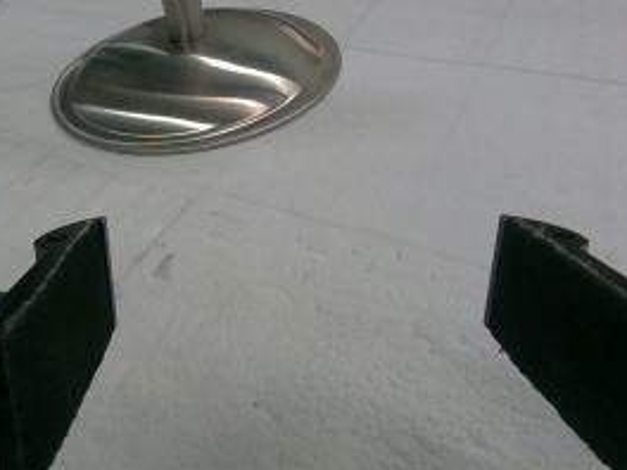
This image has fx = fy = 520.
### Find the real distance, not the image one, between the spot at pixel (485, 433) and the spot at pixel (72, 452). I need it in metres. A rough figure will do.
Roughly 0.10 metres.

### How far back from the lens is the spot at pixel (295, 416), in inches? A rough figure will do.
Roughly 5 inches.

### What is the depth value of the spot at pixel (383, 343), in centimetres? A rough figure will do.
Roughly 14 centimetres.

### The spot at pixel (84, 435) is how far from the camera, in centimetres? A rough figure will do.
Roughly 12 centimetres.

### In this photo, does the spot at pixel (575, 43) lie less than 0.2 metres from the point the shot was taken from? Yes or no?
No.

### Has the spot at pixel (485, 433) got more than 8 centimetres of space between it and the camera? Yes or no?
Yes.

